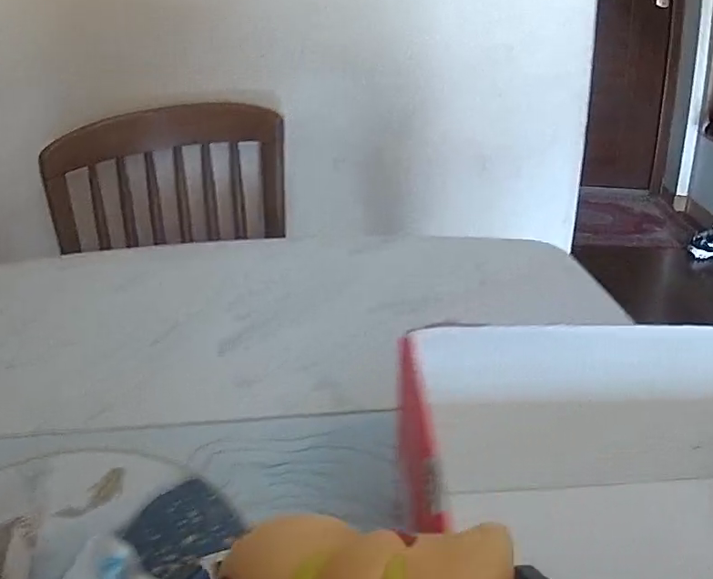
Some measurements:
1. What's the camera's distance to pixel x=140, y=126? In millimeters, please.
1157 mm
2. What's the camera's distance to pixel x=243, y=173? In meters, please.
1.263 m
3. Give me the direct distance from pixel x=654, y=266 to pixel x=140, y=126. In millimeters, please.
1968 mm
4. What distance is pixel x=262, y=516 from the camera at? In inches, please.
14.1 in
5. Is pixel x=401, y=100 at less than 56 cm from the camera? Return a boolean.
false
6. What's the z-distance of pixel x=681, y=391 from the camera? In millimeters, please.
336 mm
